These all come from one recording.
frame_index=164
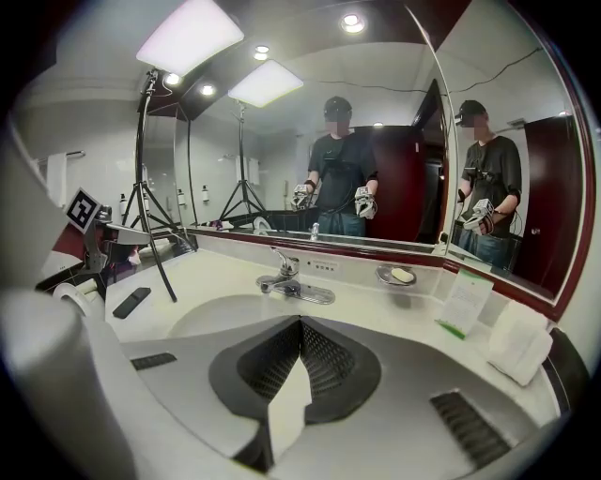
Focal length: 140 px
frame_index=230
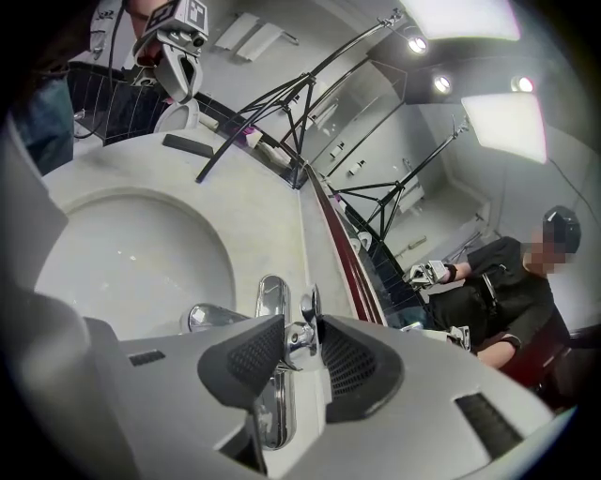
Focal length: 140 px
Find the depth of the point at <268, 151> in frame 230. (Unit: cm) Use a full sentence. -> The point at <268, 151> in frame 230 is at a depth of 83.8 cm.
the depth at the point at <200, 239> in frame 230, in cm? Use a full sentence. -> Seen from the camera, the point at <200, 239> in frame 230 lies at a depth of 21.6 cm.
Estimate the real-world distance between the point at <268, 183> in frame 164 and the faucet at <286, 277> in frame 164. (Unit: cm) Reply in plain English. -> Straight-line distance, the point at <268, 183> in frame 164 to the faucet at <286, 277> in frame 164: 193.5 cm.
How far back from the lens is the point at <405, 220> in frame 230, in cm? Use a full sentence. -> The picture puts the point at <405, 220> in frame 230 at a depth of 152.1 cm.
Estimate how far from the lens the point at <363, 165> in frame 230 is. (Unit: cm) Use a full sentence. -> The range from the camera to the point at <363, 165> in frame 230 is 117.0 cm.
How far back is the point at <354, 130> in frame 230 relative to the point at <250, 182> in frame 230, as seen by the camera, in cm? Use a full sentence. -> The difference in camera distance, the point at <354, 130> in frame 230 minus the point at <250, 182> in frame 230, is 55.1 cm.
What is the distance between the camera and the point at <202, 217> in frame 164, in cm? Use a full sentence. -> The z-distance from the camera to the point at <202, 217> in frame 164 is 128.1 cm.
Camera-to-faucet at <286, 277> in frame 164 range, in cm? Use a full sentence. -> The camera depth at the faucet at <286, 277> in frame 164 is 38.6 cm.
